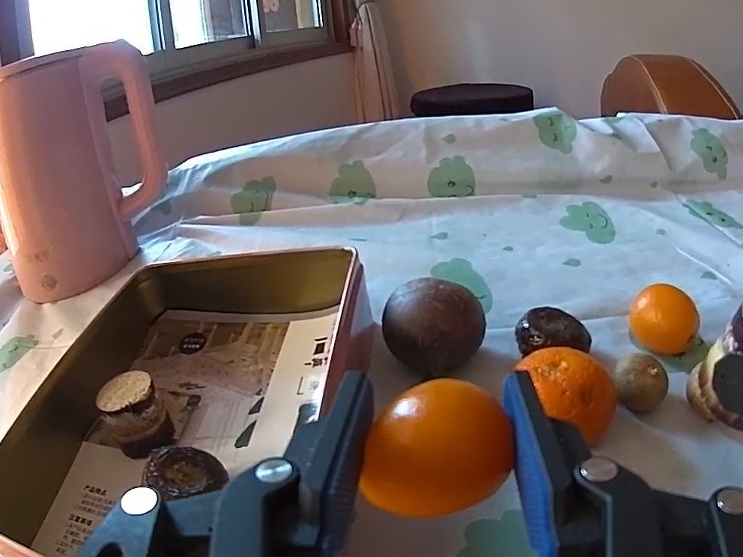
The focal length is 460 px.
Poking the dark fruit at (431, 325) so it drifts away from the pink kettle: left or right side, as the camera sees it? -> left
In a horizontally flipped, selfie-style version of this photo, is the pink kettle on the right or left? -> right
